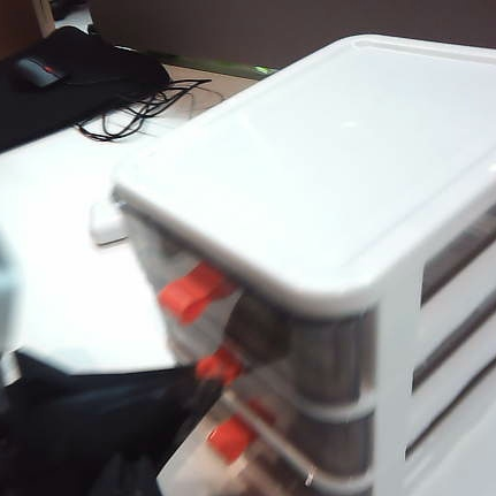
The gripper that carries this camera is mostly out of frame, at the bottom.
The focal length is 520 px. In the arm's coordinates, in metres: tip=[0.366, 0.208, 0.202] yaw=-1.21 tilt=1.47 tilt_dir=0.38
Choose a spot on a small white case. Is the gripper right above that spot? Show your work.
Small white case: at (107, 221)
Where the gripper would land: below the image
Offset right in the image ≈ -0.092 m
Offset up in the image ≈ 0.345 m
Image right, in the arm's axes = (cos(yaw), sin(yaw)) = (cos(-1.21), sin(-1.21)) = (0.353, -0.936)
Image up, in the arm's axes = (-sin(yaw), cos(yaw)) = (0.936, 0.353)
Move = offset right * image right + offset up * image up = -0.092 * (0.353, -0.936) + 0.345 * (0.936, 0.353) = (0.290, 0.208) m
New position = tip + move = (0.366, 0.208) + (0.290, 0.208) = (0.656, 0.416) m
Distance to move = sqrt(0.290^2 + 0.208^2) = 0.357 m
Lined up (within 0.02 m)? 0.357 >= 0.02, so no
